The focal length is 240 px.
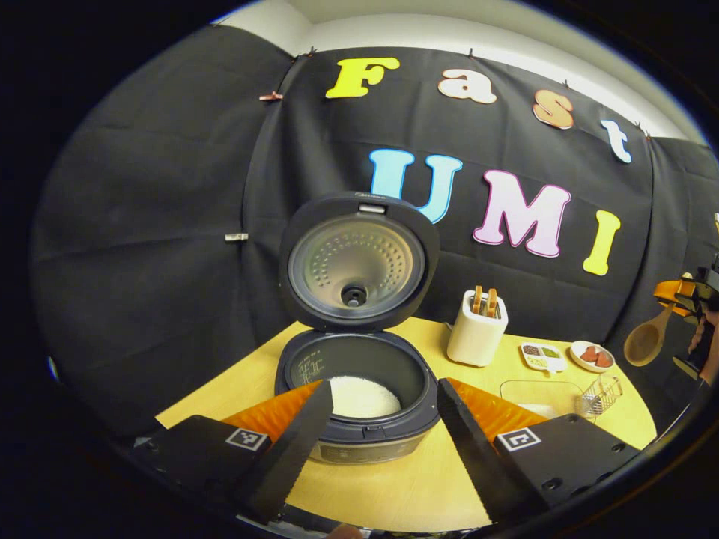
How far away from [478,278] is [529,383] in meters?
0.46

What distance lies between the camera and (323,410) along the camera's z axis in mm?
119

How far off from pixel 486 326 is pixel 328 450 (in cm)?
47.1

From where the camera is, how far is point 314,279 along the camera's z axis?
38.3cm

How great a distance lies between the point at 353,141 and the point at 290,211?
0.41 meters

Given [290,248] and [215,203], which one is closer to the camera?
[290,248]

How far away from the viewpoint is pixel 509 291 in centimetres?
74.9

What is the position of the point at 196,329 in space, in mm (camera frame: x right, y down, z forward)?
(-662, 264, 769)

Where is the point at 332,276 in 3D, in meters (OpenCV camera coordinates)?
(-0.045, 0.013, 0.387)

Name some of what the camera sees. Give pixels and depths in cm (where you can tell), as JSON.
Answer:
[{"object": "clear container", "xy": [539, 395]}, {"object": "small divided dish", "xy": [542, 355], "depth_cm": 54.0}, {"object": "dark rice cooker", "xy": [356, 404], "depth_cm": 36.0}, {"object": "white toaster-like box", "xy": [477, 329], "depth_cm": 51.9}, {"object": "wooden spoon", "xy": [646, 340]}, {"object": "small wire holder", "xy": [599, 394]}]

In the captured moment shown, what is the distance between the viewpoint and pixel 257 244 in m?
0.98

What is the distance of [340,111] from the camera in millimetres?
824

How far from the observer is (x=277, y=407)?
100 mm

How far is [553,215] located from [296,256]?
0.86m

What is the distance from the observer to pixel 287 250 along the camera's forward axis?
33.5cm

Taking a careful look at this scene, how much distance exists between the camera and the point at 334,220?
0.31 m

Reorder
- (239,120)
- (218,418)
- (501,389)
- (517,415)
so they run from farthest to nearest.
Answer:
(239,120) → (501,389) → (218,418) → (517,415)

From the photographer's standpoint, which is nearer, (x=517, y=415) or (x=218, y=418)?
(x=517, y=415)
